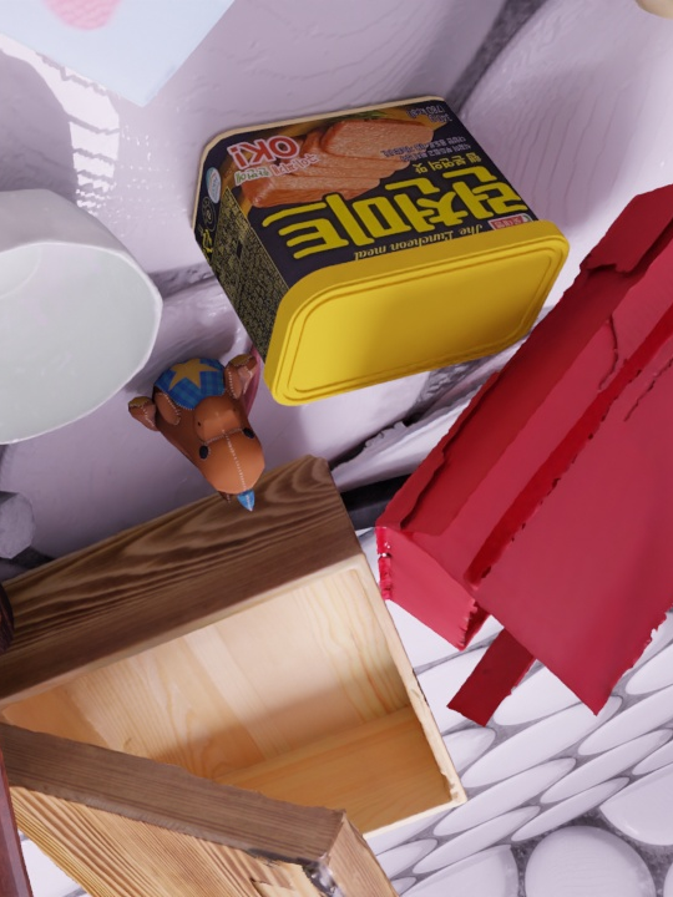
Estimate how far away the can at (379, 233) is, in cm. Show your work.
Edges: (231, 306), (554, 223)
True size ≈ 14.5 cm
Apparent size = √((554 − 231)² + (306 − 223)²) = 333 px
Focal length ≈ 1140 px
Distance from the camera = focal length × true size / apparent size = 1140 × 14.5 / 333 = 49.6 cm
